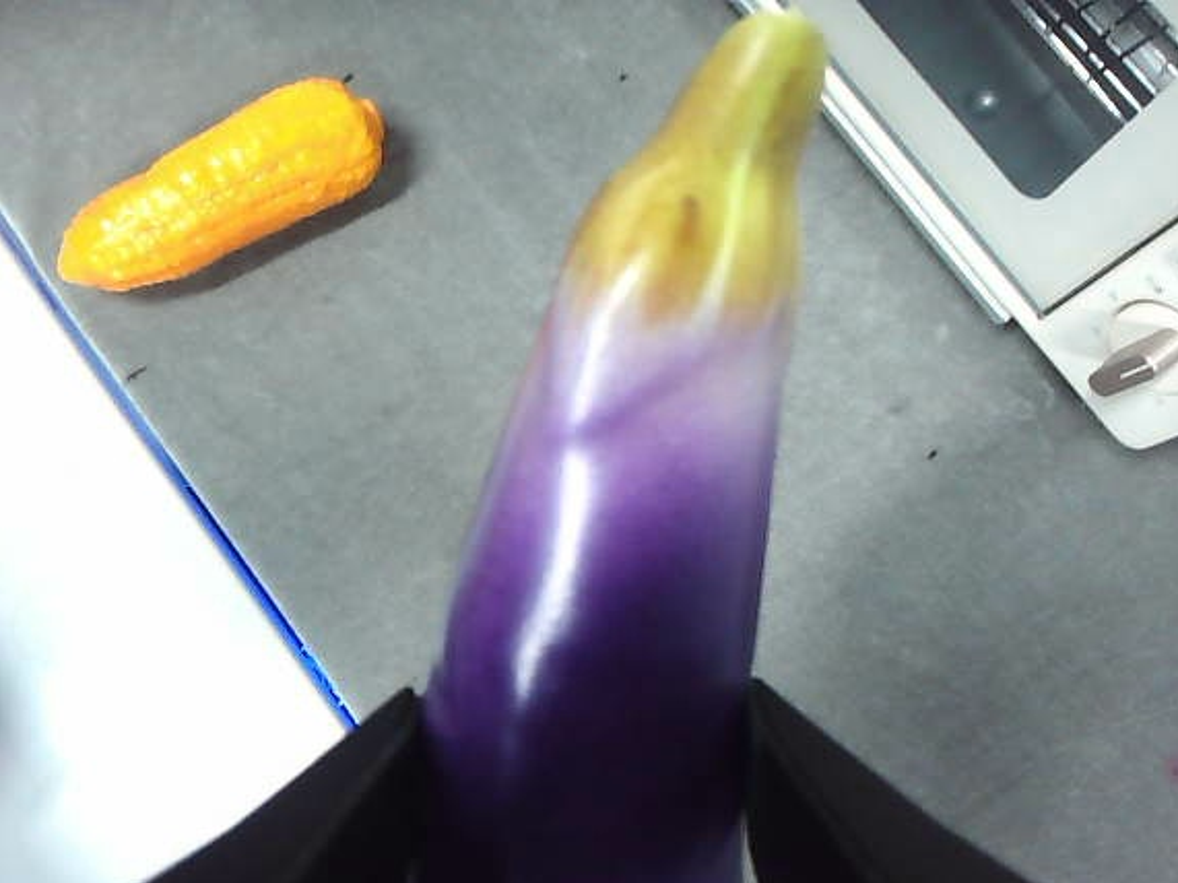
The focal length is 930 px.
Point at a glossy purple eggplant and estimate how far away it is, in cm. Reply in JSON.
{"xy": [622, 518], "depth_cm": 9.8}
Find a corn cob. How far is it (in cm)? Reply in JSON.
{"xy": [232, 184], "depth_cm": 35.9}
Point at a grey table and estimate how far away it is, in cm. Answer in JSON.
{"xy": [931, 518], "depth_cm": 39.1}
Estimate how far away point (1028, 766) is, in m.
0.373
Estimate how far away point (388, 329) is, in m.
0.391
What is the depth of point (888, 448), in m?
0.395
